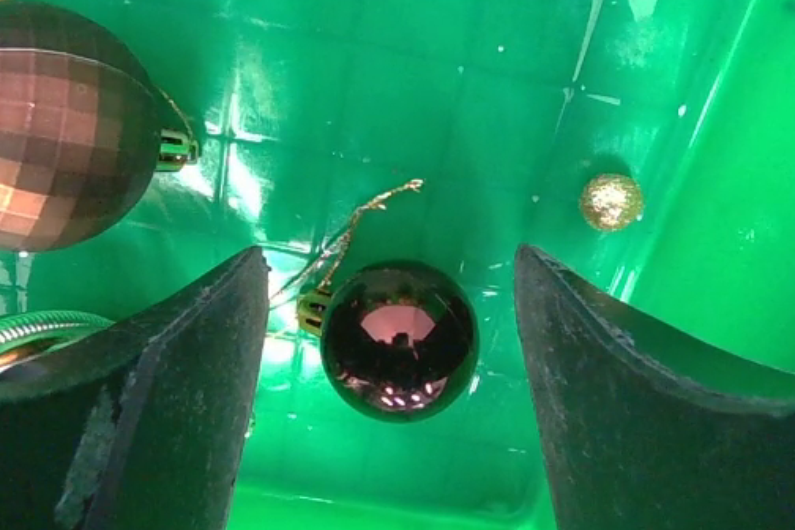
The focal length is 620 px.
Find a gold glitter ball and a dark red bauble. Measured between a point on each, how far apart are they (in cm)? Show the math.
Gold glitter ball: pixel (611, 197), depth ~ 14.4 cm
Dark red bauble: pixel (21, 114), depth ~ 10.3 cm
Difference in the image plane ~ 11.4 cm
Depth difference = 14.4 - 10.3 = 4.1 cm
Total distance = sqrt(difference in the image plane**2 + depth difference**2) = sqrt(11.4**2 + 4.1**2) = 12.1 cm
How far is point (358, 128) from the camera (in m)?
0.146
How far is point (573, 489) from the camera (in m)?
0.103
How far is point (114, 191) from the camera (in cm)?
11.6
